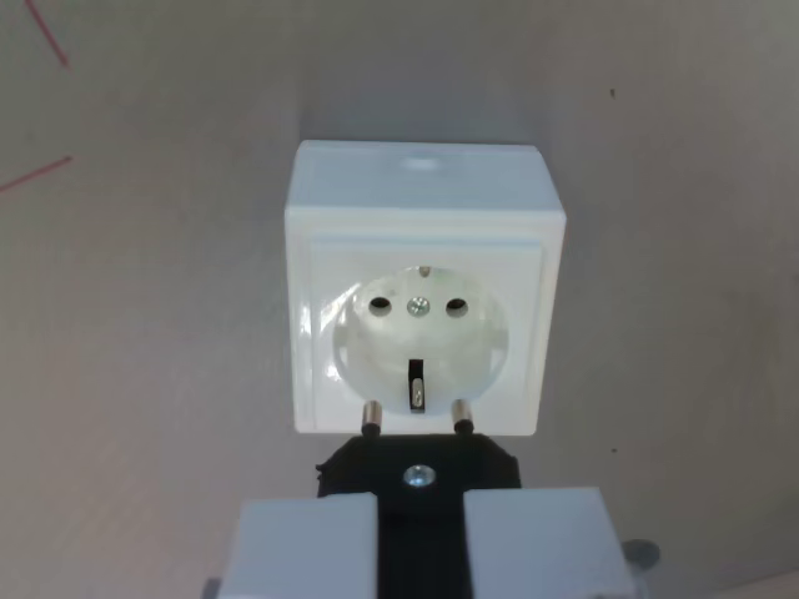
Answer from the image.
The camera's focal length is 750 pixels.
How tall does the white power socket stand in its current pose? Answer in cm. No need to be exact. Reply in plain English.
It stands 6 cm high.
